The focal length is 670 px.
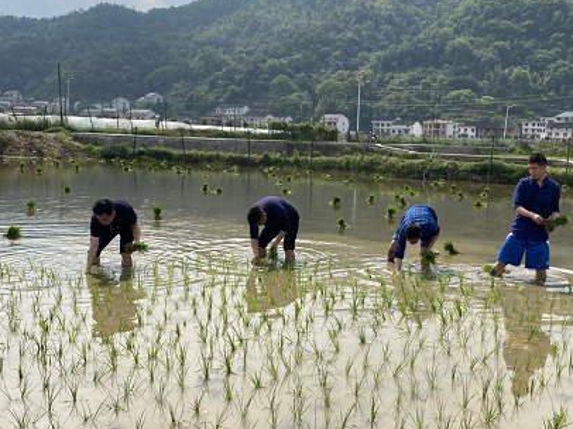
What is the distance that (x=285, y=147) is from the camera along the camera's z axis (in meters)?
40.6

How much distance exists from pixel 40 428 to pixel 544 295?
19.4 feet

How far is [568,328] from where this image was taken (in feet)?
21.1

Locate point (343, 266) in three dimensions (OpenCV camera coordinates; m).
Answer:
(0.86, 0.77, 9.92)

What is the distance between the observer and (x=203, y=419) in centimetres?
436

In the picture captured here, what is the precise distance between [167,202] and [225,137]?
2679cm

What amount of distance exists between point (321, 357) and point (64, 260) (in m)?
5.76

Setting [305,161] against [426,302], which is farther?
[305,161]

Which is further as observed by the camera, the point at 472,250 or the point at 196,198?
the point at 196,198

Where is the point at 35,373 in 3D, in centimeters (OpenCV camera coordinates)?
(-191, 122, 521)

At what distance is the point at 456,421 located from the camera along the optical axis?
14.2 ft

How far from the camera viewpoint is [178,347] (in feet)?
19.1

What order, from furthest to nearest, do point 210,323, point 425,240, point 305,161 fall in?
1. point 305,161
2. point 425,240
3. point 210,323

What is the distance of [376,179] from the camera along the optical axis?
30637 mm

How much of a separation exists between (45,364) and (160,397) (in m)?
1.18

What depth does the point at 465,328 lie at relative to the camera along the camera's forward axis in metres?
6.46

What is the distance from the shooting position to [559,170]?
28.9m

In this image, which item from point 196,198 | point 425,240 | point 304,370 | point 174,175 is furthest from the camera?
point 174,175

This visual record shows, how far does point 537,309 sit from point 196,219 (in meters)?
9.62

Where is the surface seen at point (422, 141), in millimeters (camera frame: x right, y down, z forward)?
(10150, -5399, 49460)

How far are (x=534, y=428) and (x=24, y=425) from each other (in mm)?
3252

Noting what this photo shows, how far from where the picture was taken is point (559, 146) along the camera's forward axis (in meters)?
49.3

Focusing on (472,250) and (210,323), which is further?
(472,250)
